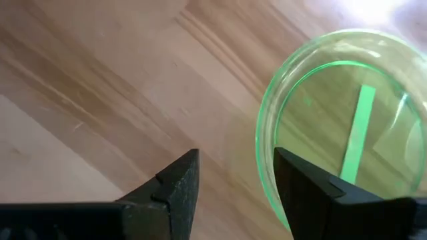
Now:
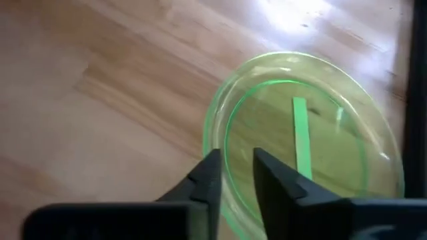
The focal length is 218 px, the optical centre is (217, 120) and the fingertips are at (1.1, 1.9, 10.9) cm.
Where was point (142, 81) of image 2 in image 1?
[236, 26]
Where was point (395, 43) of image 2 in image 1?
out of view
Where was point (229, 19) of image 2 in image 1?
out of view
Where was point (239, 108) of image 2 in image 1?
[302, 83]
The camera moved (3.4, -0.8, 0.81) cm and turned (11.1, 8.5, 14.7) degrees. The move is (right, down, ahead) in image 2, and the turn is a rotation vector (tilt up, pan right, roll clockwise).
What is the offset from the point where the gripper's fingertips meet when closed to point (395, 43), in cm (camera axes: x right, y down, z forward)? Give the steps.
In image 1: out of view, so can't triangulate
Depth ≈ 23.8 cm
Right of the camera ≈ 19.7 cm
Down from the camera ≈ -8.6 cm
Offset = (right, down, depth) - fingertips = (19.7, -8.6, 23.8) - (1.1, 1.9, 10.9) = (18.6, -10.5, 12.9) cm
Is that point where the fingertips would close? no
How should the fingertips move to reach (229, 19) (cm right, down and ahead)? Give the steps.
In image 1: out of view, so can't triangulate
Depth ≈ 19.6 cm
Right of the camera = (x - centre x) × depth / focal length = (229 - 217) × 19.6 / 218 = 1.1 cm
Down from the camera = (y - centre y) × depth / focal length = (19 - 120) × 19.6 / 218 = -9.1 cm
Offset = (right, down, depth) - fingertips = (1.1, -9.1, 19.6) - (1.1, 1.9, 10.9) = (0.0, -11.0, 8.7) cm
Is that point where the fingertips would close? no
